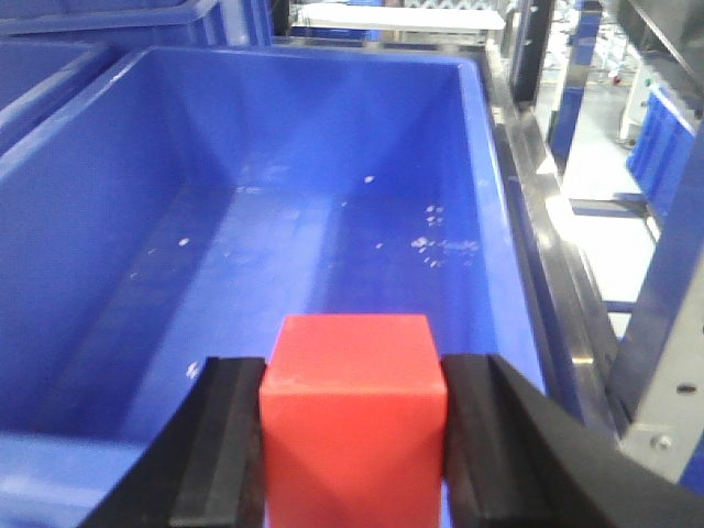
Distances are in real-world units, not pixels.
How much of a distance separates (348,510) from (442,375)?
0.097 ft

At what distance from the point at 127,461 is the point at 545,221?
1.662ft

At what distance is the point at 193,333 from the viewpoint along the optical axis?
0.48m

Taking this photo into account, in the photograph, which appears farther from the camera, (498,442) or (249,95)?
(249,95)

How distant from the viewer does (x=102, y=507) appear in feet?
0.23

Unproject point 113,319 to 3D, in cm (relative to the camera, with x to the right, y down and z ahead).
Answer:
(-21.2, 6.7, 48.8)

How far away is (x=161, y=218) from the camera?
60.3 centimetres

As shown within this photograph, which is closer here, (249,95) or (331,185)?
(249,95)

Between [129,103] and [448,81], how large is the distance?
31.4cm

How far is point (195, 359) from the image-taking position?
45.7 cm

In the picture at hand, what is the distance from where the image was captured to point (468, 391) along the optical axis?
94mm

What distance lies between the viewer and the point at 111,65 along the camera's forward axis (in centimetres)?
57.2

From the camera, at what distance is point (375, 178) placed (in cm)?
63.1

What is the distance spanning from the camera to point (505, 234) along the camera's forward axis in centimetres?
32.7

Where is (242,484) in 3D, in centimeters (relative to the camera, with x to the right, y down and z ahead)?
(-1.5, 3.3, 7.4)

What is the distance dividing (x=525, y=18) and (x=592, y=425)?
26.34 inches

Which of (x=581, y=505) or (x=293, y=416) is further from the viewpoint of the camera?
(x=293, y=416)

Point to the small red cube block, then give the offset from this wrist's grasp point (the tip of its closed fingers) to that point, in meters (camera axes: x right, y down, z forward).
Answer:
[354, 385], offset (0.000, -0.006, -0.028)
